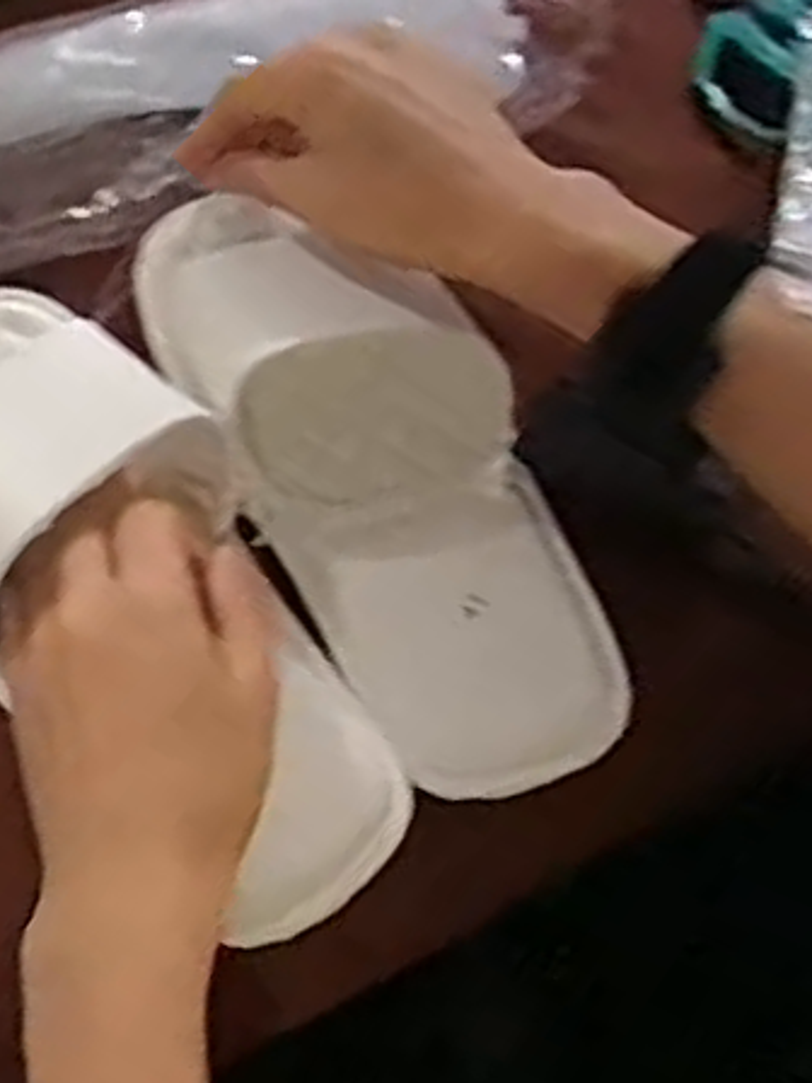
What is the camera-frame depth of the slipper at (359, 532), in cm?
49.3
